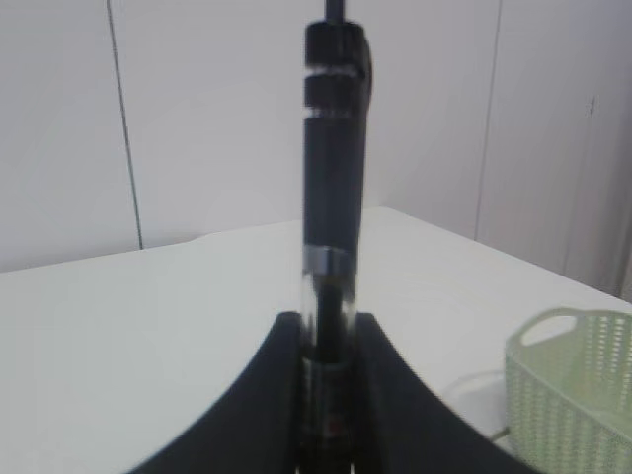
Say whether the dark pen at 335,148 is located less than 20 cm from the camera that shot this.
Yes.

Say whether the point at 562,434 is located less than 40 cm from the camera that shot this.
Yes.

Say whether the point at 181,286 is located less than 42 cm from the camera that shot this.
No.

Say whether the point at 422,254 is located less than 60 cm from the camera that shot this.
No.

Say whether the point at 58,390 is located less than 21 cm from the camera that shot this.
No.

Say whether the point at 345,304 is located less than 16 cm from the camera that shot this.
Yes.

